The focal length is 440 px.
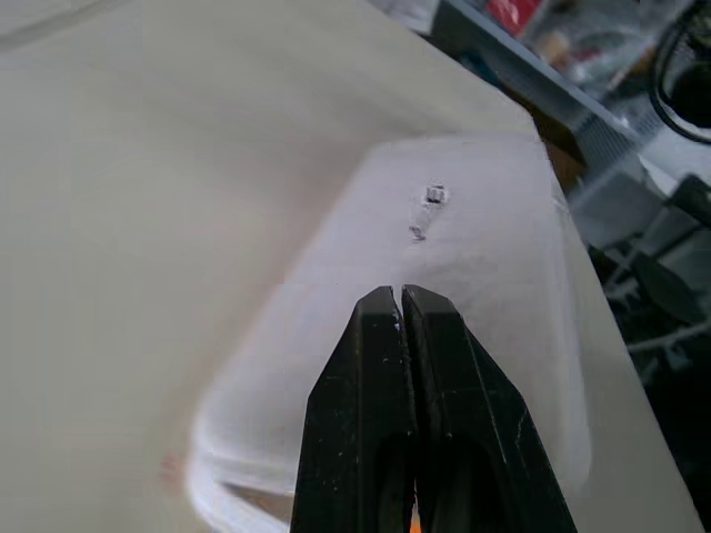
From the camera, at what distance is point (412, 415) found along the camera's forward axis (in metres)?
0.061

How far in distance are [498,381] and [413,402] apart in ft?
0.042

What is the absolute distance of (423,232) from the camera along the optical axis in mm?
145

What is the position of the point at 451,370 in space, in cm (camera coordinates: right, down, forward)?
(1.4, 1.5, 6.5)

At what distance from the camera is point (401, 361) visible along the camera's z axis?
0.067 meters

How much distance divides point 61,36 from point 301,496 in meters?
0.237

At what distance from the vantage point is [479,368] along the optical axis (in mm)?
65

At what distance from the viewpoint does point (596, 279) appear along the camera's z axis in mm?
347

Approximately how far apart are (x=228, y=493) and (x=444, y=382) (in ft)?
0.224

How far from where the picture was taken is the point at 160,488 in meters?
0.103

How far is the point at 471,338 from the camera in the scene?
2.74 inches

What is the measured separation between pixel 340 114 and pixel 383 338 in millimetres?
247

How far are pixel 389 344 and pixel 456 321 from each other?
0.012 m

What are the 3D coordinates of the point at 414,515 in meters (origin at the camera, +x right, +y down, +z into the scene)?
(0.009, 0.037, 0.065)

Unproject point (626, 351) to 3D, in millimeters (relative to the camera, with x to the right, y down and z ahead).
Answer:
(179, 55, 288)

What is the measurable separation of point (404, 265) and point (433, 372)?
0.214 feet

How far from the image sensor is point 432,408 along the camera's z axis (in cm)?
6.3

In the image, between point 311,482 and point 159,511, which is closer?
point 311,482

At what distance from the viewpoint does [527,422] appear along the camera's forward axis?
5.9cm
